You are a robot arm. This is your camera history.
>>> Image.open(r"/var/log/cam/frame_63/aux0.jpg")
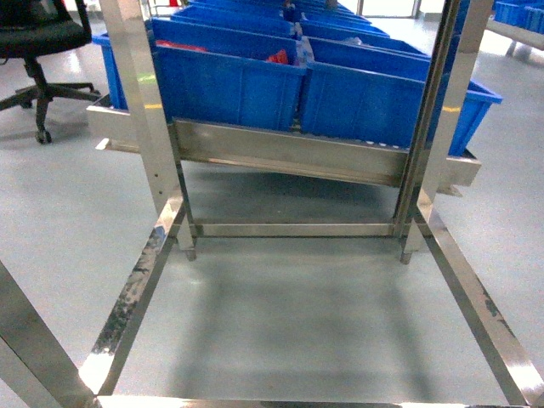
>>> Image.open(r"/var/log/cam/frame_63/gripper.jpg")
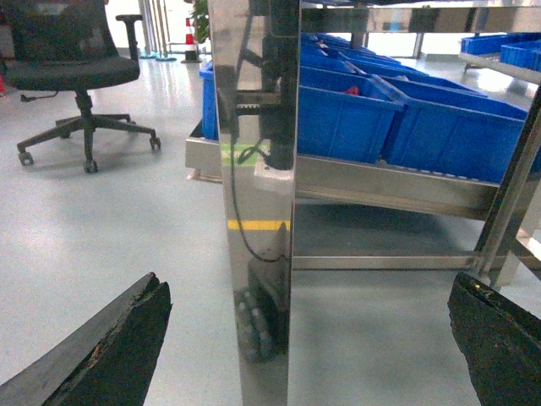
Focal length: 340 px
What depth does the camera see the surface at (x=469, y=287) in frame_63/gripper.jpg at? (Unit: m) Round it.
0.09 m
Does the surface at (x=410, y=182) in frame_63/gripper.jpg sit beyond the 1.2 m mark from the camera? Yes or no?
no
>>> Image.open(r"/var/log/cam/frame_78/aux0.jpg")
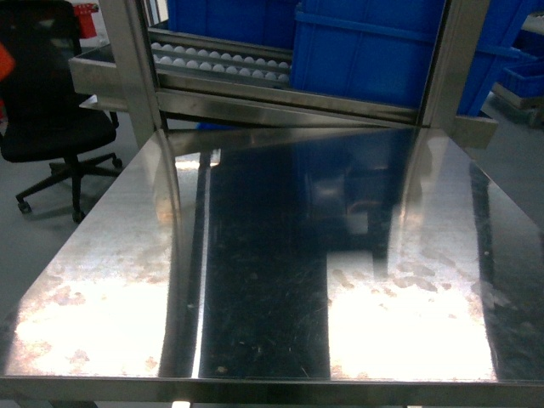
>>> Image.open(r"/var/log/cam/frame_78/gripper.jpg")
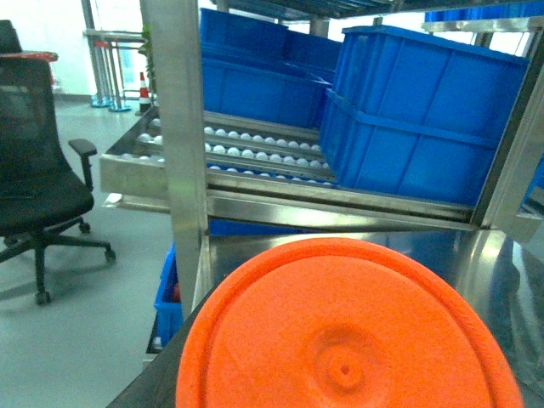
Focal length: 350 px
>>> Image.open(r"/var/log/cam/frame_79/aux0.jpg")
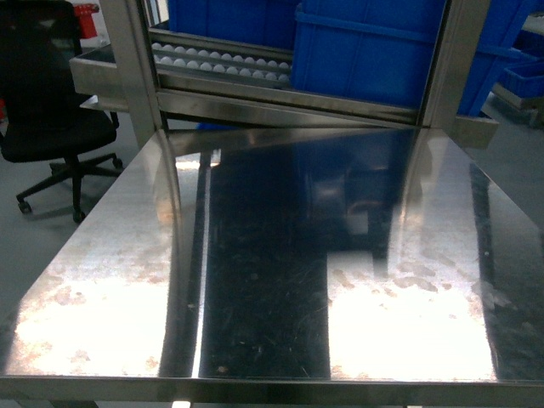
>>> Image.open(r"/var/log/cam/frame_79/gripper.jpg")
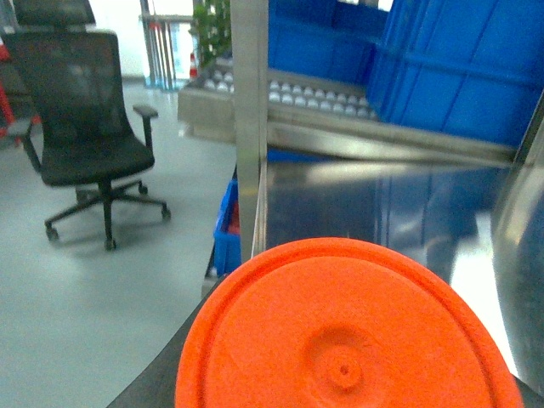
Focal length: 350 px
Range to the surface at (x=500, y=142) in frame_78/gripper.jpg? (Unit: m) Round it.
0.66 m
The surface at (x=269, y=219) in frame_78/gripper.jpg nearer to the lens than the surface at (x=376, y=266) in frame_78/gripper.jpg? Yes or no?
no
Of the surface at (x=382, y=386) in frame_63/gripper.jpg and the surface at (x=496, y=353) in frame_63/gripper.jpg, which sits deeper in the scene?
the surface at (x=382, y=386) in frame_63/gripper.jpg
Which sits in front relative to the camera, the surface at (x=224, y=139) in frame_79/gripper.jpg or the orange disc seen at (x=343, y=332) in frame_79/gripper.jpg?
the orange disc seen at (x=343, y=332) in frame_79/gripper.jpg
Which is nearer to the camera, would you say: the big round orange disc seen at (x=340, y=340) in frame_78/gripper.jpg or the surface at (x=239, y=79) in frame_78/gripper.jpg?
the big round orange disc seen at (x=340, y=340) in frame_78/gripper.jpg
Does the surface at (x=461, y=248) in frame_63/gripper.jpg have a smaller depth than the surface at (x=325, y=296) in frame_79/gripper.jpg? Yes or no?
no
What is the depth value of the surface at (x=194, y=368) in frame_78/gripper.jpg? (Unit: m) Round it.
0.07 m
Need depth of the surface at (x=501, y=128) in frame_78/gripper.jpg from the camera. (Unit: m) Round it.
0.70 m
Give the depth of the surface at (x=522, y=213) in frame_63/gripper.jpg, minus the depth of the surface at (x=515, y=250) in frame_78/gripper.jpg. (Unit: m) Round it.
0.11 m
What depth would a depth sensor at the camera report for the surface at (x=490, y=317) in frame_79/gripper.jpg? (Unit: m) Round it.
0.37 m
